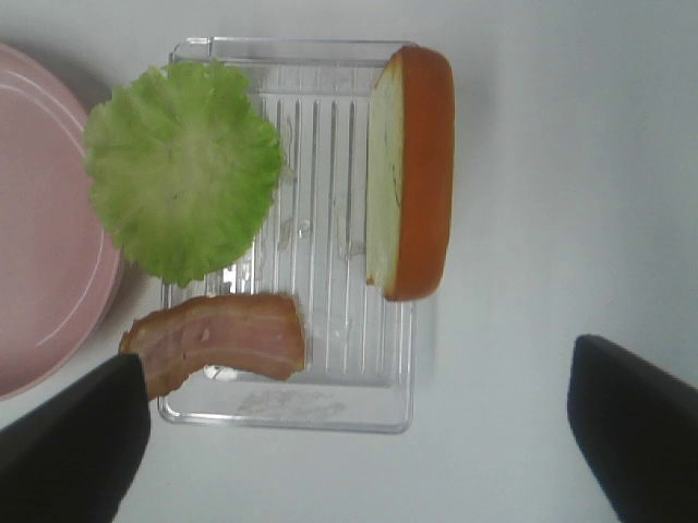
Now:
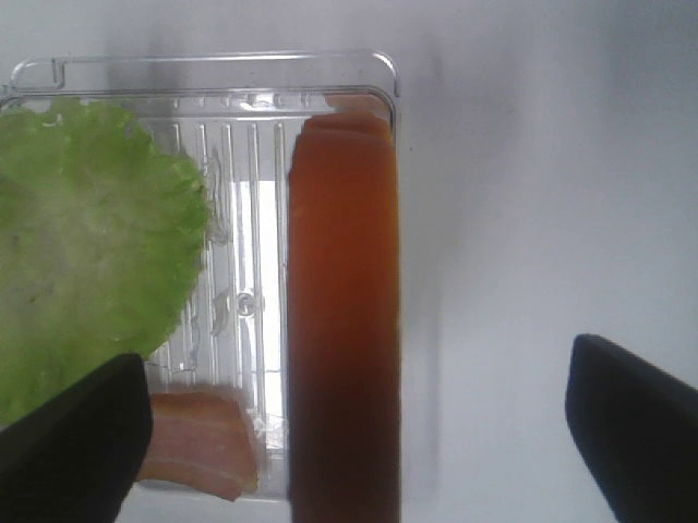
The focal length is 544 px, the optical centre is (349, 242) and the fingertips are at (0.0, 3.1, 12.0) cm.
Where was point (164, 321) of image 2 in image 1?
[243, 239]
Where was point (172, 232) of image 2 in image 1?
[255, 173]
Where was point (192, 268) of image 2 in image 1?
[266, 202]
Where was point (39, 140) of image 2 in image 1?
[198, 85]
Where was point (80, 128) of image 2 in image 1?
[220, 83]
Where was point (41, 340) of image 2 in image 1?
[176, 227]
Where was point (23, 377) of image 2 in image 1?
[166, 249]
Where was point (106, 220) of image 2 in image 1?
[218, 155]
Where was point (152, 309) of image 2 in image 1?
[237, 228]
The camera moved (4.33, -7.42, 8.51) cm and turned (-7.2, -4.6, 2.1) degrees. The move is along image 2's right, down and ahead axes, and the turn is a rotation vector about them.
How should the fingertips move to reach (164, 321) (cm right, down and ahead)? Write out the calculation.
In image 1: (243, 239)
Lens distortion: small
Without the rotation = (243, 239) rotated by (7.2, 4.6, -2.1) degrees = (286, 174)
Disparity in y = 174 - 321 = -147 px
Pixels from centre = 174 - 242 = -68 px
Depth = (focal length * move down - pixels from centre * move ahead) / disparity = (544 * (-7.42) - (-68) * 8.51) / (-147) = (-4036.48 - (-578.68)) / (-147) = -3457.8 / (-147) = 23.5 cm
Right of the camera = (x - centre x) * depth / focal length = (164 - 349) * 23.5 / 544 = -8.0 cm
Down from the camera = (y - centre y) * depth / focal length = (321 - 242) * 23.5 / 544 = 3.4 cm
From the fingertips = (right, down, depth) - fingertips = (-8.0, 3.4, 23.5) - (0.0, 3.1, 12.0) = (-8.0, 0.3, 11.5) cm
Between the fingers? no
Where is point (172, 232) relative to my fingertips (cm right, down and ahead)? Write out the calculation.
In image 1: (255, 173)
Lens distortion: small
Without the rotation = (255, 173) rotated by (7.2, 4.6, -2.1) degrees = (294, 106)
Disparity in y = 106 - 232 = -126 px
Pixels from centre = 106 - 242 = -136 px
Depth = (focal length * move down - pixels from centre * move ahead) / disparity = (544 * (-7.42) - (-136) * 8.51) / (-126) = (-4036.48 - (-1157.36)) / (-126) = -2879.12 / (-126) = 22.9 cm
Right of the camera = (x - centre x) * depth / focal length = (172 - 349) * 22.9 / 544 = -7.5 cm
Down from the camera = (y - centre y) * depth / focal length = (232 - 242) * 22.9 / 544 = -0.4 cm
From the fingertips = (right, down, depth) - fingertips = (-7.5, -0.4, 22.9) - (0.0, 3.1, 12.0) = (-7.5, -3.5, 10.9) cm
Between the fingers? no
